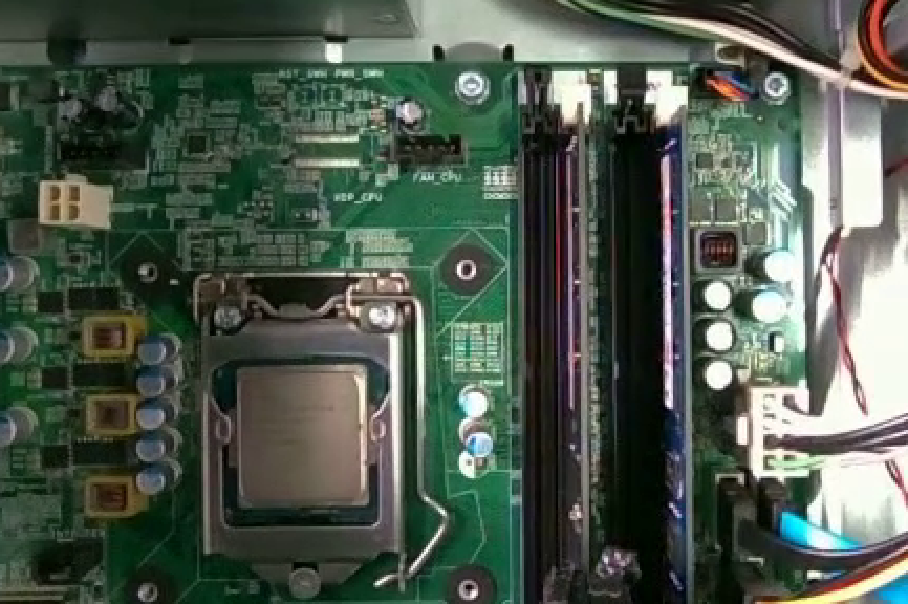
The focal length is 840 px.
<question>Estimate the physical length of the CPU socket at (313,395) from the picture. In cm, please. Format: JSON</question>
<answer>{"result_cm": 7.2}</answer>
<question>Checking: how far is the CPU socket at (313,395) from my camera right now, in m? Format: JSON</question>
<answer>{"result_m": 0.190}</answer>
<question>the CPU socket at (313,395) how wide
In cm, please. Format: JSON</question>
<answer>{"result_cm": 4.5}</answer>
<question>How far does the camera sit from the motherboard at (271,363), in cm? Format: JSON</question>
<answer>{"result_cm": 19.0}</answer>
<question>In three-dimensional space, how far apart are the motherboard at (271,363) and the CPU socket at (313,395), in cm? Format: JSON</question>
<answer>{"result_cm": 1.2}</answer>
